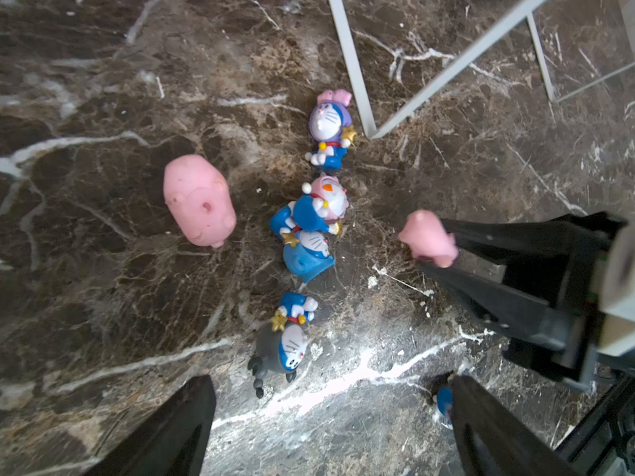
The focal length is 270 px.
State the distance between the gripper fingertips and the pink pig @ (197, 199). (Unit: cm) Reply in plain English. The pink pig @ (197, 199) lies roughly 10.7 centimeters from the fingertips.
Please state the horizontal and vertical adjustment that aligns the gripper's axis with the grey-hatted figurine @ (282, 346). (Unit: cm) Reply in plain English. In the end effector's frame, pointing the fingers straight at the grey-hatted figurine @ (282, 346) calls for a shift of 2.7 centimeters left and 2.8 centimeters down.
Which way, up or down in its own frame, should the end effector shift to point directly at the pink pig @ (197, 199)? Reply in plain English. In the gripper's own frame, pointing straight at the pink pig @ (197, 199) requires the gripper to move up.
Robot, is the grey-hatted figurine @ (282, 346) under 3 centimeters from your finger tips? Nope
